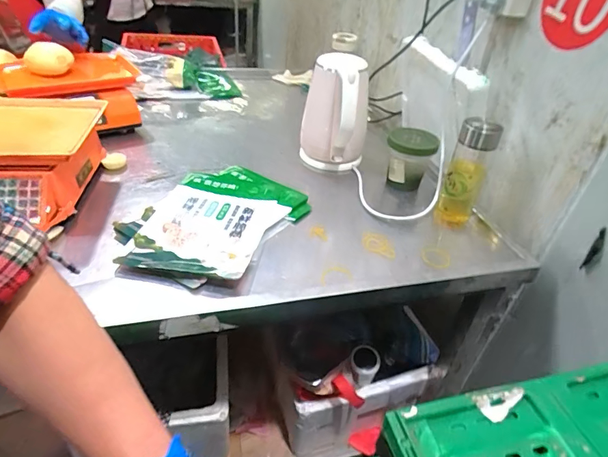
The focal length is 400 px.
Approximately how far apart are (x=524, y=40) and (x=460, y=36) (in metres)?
0.158

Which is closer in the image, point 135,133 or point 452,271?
point 452,271

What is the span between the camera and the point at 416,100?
916 millimetres

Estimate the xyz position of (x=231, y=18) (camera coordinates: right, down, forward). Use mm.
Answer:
(-408, -1179, 2261)

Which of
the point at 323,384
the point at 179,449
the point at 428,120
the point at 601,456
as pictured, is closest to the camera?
the point at 179,449

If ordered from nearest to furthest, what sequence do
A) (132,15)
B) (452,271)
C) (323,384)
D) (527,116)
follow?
(452,271) → (527,116) → (323,384) → (132,15)

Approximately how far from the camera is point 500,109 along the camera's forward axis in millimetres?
748

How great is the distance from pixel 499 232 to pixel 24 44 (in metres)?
1.232

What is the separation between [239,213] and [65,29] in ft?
1.940

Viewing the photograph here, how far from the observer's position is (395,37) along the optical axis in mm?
1095

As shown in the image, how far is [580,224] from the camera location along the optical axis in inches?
24.69

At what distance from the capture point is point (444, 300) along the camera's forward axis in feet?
2.724

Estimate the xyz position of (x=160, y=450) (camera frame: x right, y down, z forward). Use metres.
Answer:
(-0.109, 0.169, 0.307)

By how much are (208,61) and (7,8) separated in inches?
21.08

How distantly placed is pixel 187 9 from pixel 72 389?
2.478 meters

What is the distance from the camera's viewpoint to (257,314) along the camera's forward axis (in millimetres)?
544

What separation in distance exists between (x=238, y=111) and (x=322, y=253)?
2.146 ft

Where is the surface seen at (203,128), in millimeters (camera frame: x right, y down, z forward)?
(-252, -249, 1009)

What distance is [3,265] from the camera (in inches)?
10.68

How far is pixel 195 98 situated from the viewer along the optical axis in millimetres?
1131

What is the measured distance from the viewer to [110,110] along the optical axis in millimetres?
904

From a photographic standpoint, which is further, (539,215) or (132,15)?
(132,15)

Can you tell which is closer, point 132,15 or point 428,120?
point 428,120
